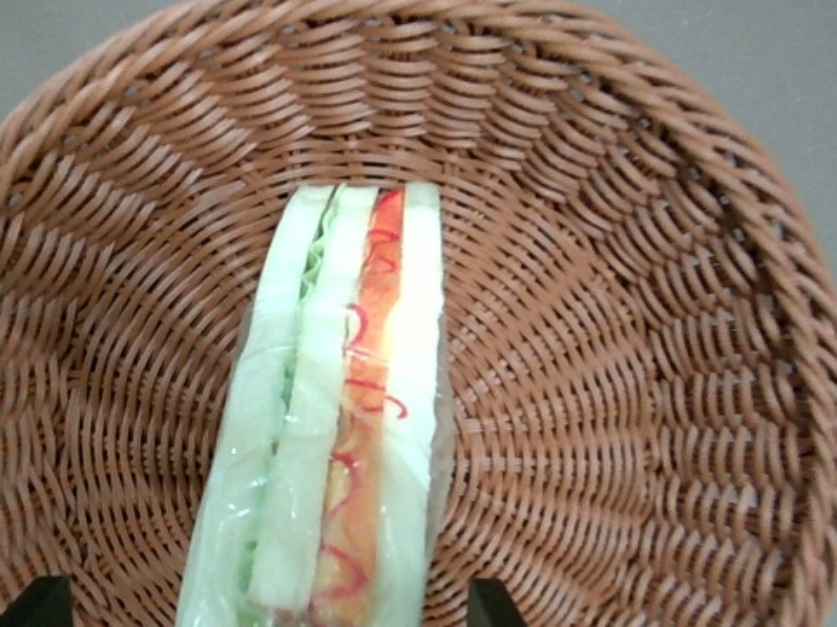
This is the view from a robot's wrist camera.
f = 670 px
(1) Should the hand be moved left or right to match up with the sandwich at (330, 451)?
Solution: right
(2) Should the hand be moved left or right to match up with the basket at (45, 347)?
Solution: left
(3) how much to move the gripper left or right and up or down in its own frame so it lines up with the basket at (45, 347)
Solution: left 8.5 cm, up 4.9 cm
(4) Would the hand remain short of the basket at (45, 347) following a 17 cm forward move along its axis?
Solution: no
